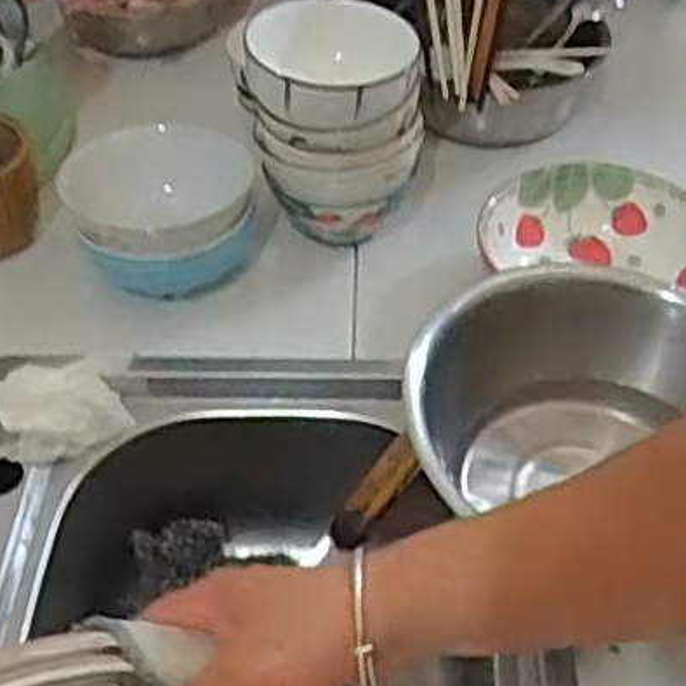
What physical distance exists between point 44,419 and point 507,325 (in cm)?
31.5

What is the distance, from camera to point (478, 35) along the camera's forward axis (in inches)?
38.85

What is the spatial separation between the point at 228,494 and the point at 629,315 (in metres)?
0.323

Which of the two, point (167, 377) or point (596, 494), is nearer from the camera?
point (596, 494)

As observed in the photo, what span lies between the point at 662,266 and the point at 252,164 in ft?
1.059

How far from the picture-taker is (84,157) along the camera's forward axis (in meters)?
0.806

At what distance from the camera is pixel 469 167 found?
0.937 m

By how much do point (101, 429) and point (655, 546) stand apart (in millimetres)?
417

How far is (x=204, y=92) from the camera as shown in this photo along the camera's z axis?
1080mm

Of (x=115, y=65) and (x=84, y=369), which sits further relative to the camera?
(x=115, y=65)

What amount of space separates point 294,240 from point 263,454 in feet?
0.580

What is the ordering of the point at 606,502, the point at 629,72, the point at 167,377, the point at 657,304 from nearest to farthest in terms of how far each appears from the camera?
1. the point at 606,502
2. the point at 657,304
3. the point at 167,377
4. the point at 629,72

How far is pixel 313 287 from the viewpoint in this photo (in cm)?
86.3

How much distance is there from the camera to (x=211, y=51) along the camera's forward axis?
1072 mm

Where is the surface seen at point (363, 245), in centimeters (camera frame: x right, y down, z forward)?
(1.7, -7.8, 83.3)

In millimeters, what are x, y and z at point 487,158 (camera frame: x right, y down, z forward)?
(129, -165, 932)

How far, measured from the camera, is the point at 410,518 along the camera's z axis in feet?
2.346

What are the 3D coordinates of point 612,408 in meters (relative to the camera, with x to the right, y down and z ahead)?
(0.177, 0.042, 0.702)

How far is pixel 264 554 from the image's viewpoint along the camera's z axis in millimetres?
818

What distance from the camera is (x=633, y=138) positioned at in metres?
1.037

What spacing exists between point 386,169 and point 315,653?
1.361 ft

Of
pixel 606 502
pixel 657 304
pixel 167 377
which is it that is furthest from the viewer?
pixel 167 377

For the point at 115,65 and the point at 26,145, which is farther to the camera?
the point at 115,65
